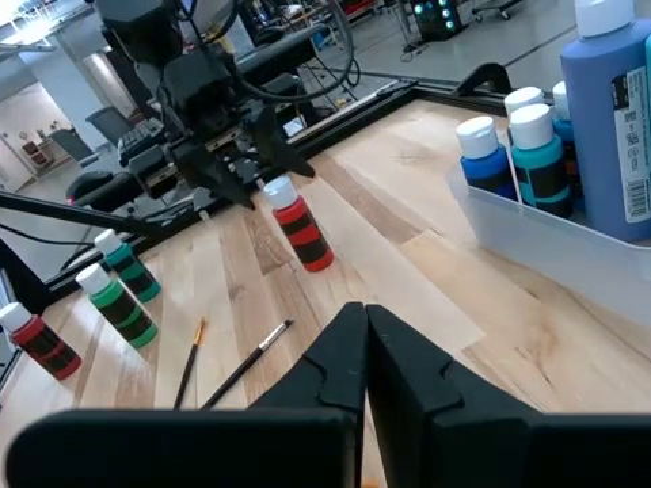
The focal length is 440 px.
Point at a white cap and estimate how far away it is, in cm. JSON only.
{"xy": [533, 117], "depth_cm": 29.5}
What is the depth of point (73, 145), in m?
4.368
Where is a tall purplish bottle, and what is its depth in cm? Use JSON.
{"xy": [605, 56], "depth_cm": 24.3}
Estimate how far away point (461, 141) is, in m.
0.335
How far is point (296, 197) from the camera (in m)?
0.421
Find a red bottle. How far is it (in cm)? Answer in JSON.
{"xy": [33, 336], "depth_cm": 47.3}
